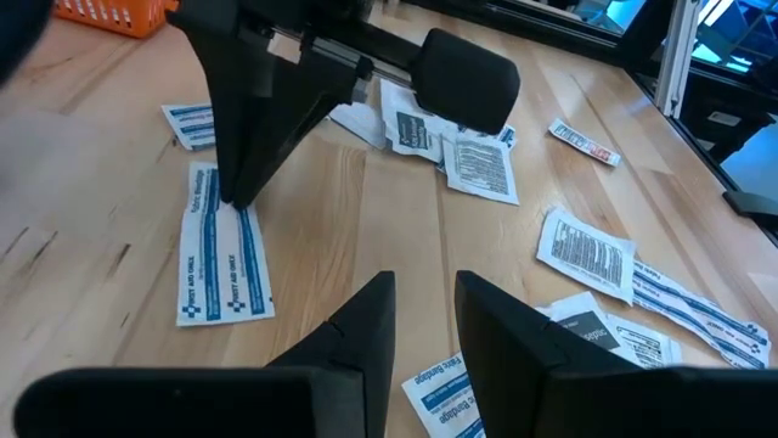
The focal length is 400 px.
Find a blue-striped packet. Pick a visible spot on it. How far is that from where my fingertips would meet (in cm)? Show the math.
Where the fingertips would meet: pixel (428, 291), depth: about 11.0 cm
Blue-striped packet: pixel (225, 296), depth: about 15.5 cm
Ahead = object depth - fingertip depth = 15.5 - 11.0 = 4.5 cm
Right of the fingertips: about -7.6 cm
Down from the fingertips: about 1.0 cm
Total distance = sqrt(ahead^2 + right^2 + down^2) = sqrt(4.5^2 + (-7.6)^2 + 1.0^2) = 8.9 cm
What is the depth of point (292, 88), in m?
0.144
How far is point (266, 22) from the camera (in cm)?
14.4
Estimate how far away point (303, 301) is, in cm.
16.3
